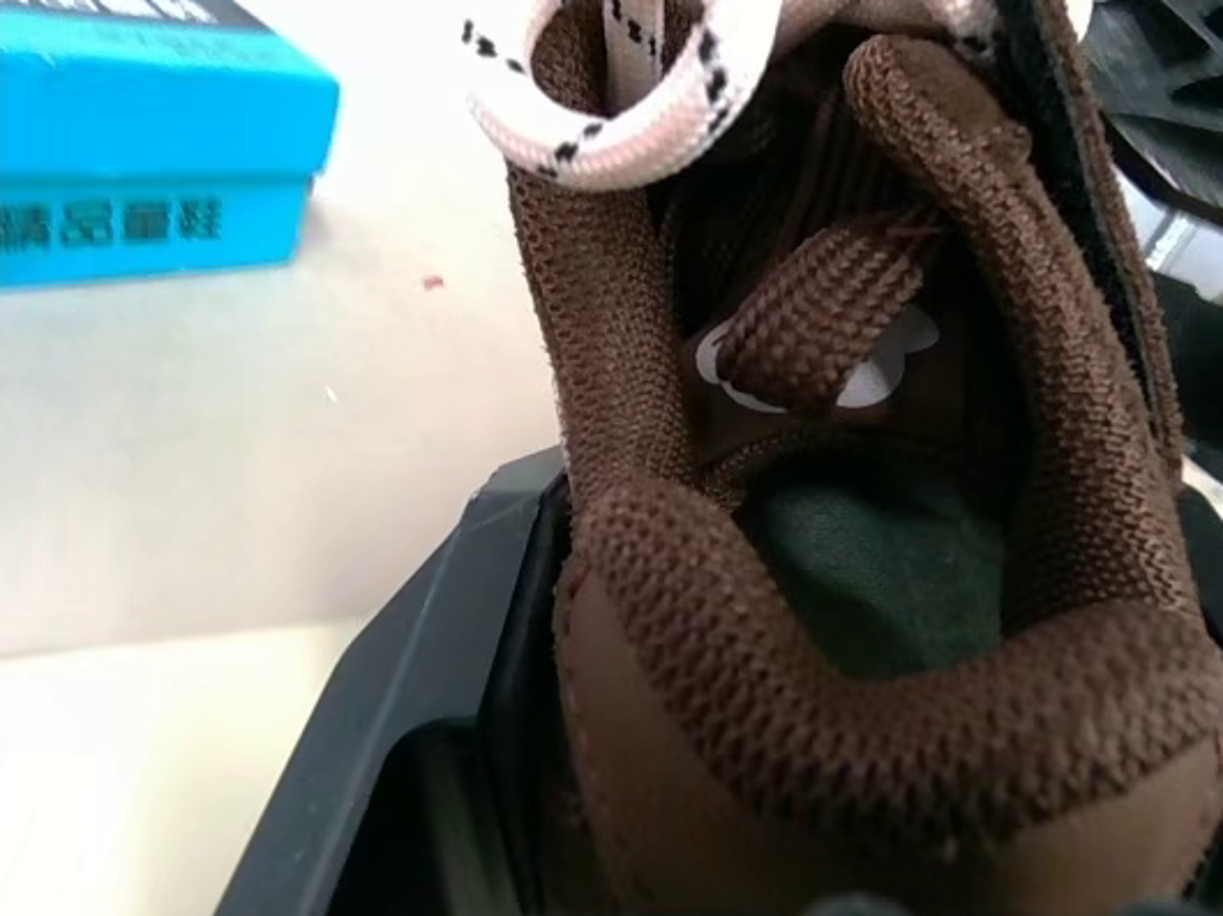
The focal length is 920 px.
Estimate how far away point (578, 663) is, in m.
0.061
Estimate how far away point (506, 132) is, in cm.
6.7
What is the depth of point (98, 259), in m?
0.313
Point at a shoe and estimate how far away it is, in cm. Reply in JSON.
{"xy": [884, 647], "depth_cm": 8.1}
